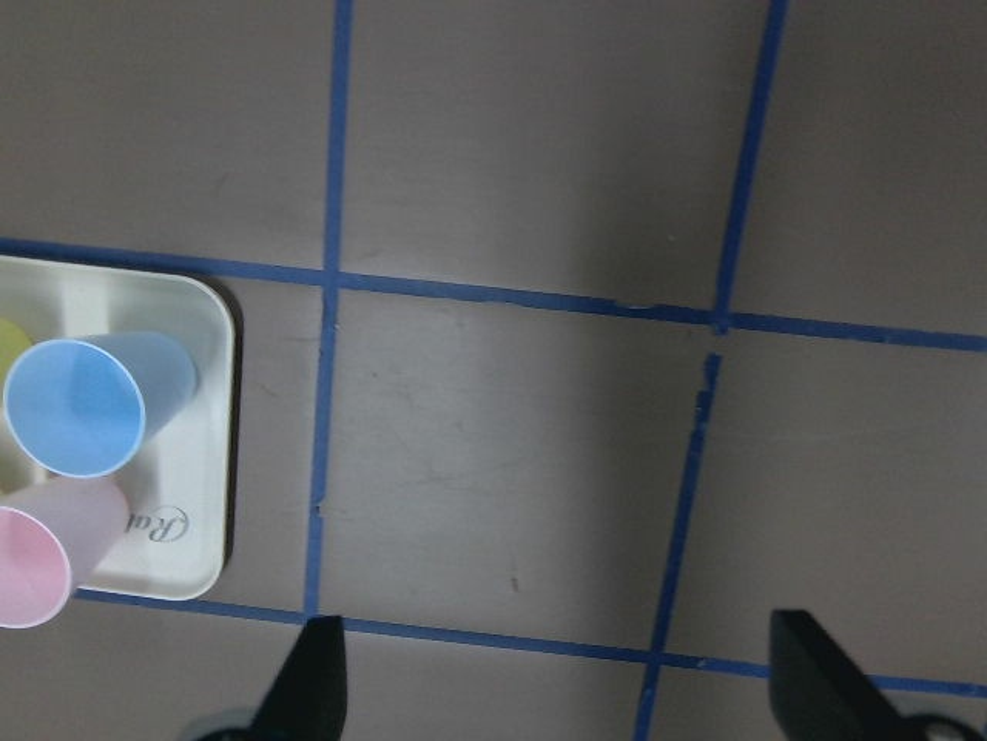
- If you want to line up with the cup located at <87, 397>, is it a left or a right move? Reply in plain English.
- The side of the gripper that the cup located at <87, 397> is on is the left.
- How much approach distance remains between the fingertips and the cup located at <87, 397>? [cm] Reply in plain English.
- The approach depth from the fingertips to the cup located at <87, 397> is about 26.4 centimetres.
